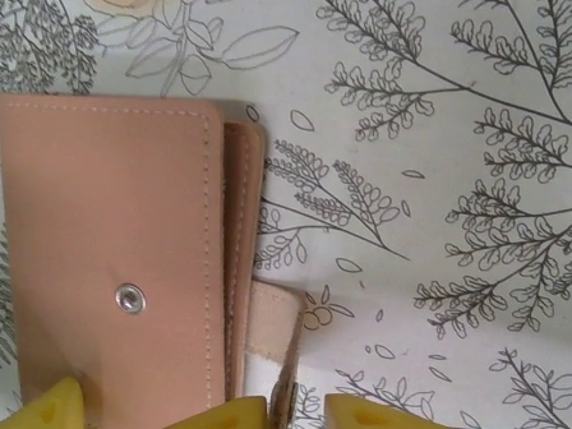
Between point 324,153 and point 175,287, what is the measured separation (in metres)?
0.05

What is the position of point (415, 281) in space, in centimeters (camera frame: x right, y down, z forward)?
(3.1, 1.6, 11.7)

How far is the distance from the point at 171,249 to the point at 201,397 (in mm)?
42

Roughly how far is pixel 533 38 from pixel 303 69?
4.9cm

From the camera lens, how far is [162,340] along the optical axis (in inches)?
5.25

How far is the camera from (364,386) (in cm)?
12.7

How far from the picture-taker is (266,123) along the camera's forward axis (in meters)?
0.12

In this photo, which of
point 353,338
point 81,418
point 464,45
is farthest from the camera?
point 81,418

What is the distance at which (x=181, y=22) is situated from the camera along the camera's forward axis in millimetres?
128

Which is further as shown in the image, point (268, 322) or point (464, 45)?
point (268, 322)

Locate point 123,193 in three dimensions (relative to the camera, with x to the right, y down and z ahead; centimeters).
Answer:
(-4.2, -0.5, 12.8)

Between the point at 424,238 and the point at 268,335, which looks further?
the point at 268,335

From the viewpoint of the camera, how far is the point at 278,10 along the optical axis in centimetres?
11.8

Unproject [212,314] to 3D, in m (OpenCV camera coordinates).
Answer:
(-0.019, 0.025, 0.126)

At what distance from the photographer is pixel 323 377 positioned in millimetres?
131

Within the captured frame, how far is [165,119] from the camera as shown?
0.12 metres

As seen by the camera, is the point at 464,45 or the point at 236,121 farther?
the point at 236,121

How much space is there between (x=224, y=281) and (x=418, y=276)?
4.9 centimetres

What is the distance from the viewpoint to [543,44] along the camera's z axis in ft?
0.33

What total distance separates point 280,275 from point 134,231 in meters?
0.04

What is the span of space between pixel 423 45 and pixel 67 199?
9.9 cm

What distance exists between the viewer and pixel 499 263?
109 mm

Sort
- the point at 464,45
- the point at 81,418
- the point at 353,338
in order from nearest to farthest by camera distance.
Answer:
the point at 464,45, the point at 353,338, the point at 81,418
